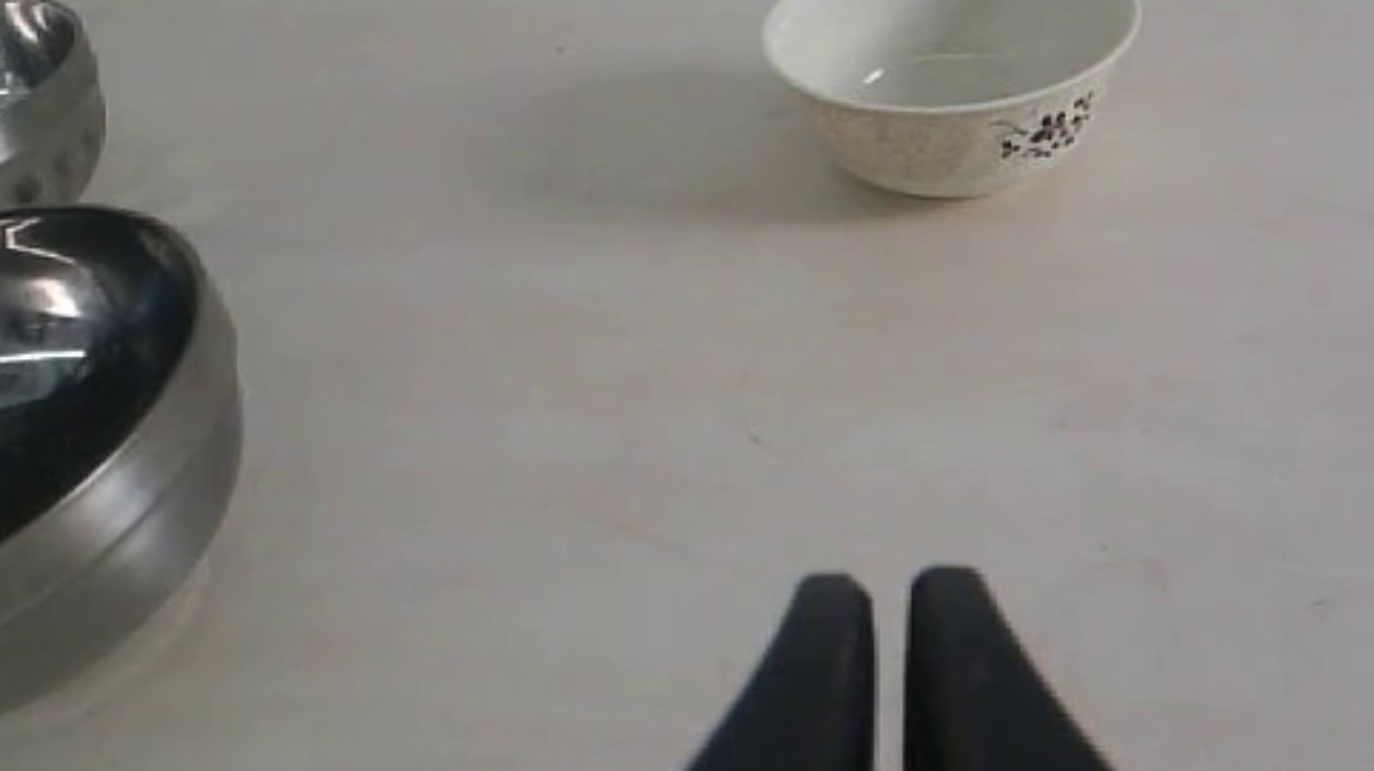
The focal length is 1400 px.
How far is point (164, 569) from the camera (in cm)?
30.4
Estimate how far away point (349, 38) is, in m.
0.63
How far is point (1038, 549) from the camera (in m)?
0.35
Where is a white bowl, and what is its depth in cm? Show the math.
Location: (949, 67)
Opposite edges: (778, 69), (1109, 69)
Apparent size = 1109 - 778 = 331 px
True size: about 11.3 cm
Depth = focal length * true size / apparent size = 1400 * 11.3 / 331 = 47.8 cm
